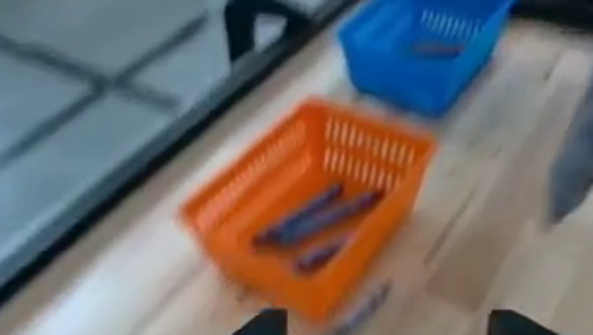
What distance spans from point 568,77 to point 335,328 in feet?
1.16

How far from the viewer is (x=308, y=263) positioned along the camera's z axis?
42.6 centimetres

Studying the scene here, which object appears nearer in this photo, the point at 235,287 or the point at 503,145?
the point at 235,287

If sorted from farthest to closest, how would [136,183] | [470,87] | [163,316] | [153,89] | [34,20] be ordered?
[34,20]
[153,89]
[470,87]
[136,183]
[163,316]

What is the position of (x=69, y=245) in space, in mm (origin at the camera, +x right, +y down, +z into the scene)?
(-165, 58, 469)

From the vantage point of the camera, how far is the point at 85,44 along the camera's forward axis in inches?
101.60

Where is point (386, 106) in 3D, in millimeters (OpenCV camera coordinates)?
(82, -53, 575)

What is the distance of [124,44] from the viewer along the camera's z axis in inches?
100.73

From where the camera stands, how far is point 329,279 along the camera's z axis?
14.57 inches

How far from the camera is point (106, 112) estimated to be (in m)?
2.19

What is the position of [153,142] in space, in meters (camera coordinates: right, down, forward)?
(-0.117, -0.020, 0.537)

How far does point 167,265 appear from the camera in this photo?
0.45 meters

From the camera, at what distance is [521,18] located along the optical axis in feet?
2.21

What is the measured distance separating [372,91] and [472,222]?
0.580 ft

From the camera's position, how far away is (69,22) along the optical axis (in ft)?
8.94

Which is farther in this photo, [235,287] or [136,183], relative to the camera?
[136,183]

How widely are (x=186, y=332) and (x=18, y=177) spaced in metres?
1.75

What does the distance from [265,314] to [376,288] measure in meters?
0.32

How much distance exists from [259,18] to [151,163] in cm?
22.8

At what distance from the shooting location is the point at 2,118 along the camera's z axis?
87.51 inches

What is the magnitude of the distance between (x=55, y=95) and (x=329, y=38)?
6.084ft

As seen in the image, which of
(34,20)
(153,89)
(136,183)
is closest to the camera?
(136,183)

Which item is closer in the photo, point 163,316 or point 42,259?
point 163,316
